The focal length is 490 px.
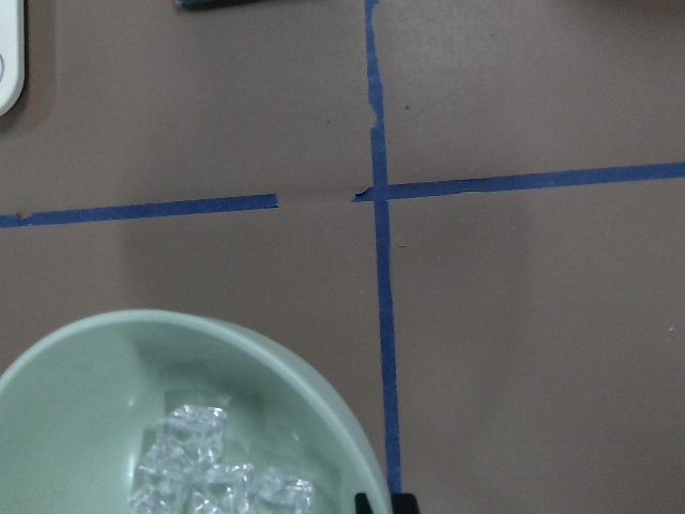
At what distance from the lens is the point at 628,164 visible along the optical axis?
0.32 metres

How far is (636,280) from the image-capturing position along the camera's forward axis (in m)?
0.32

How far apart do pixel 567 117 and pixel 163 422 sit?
300 millimetres

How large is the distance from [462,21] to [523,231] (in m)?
0.15

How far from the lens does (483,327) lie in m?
0.33

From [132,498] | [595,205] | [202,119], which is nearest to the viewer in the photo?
[132,498]

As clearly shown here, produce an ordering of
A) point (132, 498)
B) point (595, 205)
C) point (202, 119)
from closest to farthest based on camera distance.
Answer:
1. point (132, 498)
2. point (595, 205)
3. point (202, 119)

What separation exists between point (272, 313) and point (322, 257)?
52 millimetres

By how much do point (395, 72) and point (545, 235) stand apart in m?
0.15

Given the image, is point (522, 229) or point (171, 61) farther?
point (171, 61)

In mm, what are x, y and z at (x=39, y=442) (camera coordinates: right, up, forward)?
(-113, -70, 183)

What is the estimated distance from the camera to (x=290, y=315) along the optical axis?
0.34m

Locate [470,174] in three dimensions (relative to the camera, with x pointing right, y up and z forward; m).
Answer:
(0.085, 0.055, 0.332)

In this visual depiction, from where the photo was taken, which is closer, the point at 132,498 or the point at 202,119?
the point at 132,498

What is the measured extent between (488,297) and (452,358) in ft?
0.15

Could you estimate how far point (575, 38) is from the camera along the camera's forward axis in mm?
328

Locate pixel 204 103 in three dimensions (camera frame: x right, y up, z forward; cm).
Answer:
(-9.9, 10.9, 35.4)

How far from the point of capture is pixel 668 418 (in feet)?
1.03

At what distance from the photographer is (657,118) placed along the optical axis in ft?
1.05

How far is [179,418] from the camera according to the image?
19.4 cm

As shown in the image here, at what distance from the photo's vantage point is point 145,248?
0.36 metres

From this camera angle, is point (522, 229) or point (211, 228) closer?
point (522, 229)

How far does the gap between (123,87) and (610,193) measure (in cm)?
34.7
